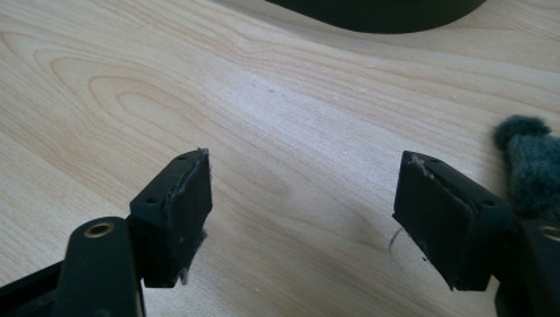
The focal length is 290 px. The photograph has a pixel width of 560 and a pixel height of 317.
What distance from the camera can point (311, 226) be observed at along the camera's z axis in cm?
12.0

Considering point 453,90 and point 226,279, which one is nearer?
point 226,279

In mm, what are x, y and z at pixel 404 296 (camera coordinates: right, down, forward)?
(47, 52, 108)

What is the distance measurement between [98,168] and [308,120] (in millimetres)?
103

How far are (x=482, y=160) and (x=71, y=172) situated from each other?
0.189 m

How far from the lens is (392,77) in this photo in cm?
14.4

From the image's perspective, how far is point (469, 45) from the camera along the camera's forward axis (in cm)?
14.8

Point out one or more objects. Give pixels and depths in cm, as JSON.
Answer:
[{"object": "toy", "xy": [531, 161], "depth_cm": 10.7}]

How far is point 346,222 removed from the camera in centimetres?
12.0

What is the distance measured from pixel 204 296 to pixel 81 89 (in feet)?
0.420

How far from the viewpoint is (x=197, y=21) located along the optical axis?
0.167 metres

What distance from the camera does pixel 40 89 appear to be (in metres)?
0.157

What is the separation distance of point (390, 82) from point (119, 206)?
14.2 centimetres

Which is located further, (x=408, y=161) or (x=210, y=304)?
(x=210, y=304)

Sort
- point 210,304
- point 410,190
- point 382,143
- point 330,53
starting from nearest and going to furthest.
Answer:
point 410,190 → point 210,304 → point 382,143 → point 330,53

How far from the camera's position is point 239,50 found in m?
0.157

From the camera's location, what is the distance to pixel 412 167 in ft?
0.290

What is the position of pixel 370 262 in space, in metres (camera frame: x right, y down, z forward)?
(0.036, 0.041, 0.113)
